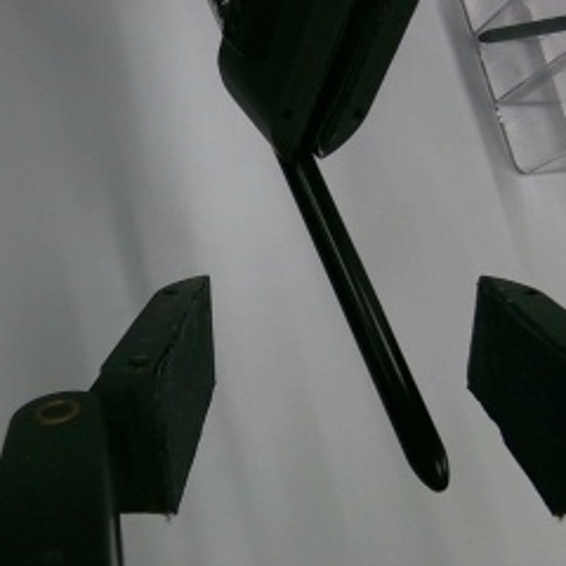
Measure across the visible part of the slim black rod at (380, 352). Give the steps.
Physical span ≈ 7.0 cm
Endpoints: (295, 160), (442, 490)
Span in pixels = √((442 − 295)² + (490 − 160)²) = 361 px
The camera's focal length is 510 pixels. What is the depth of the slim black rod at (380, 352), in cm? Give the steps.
Depth = focal length × physical span / span in pixels = 510 × 7.0 / 361 = 9.9 cm
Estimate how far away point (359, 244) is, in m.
0.23
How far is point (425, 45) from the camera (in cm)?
27.3
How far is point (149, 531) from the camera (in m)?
0.17
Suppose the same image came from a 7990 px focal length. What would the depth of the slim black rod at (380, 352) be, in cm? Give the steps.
Depth = focal length × physical span / span in pixels = 7990 × 7.0 / 361 = 154.9 cm
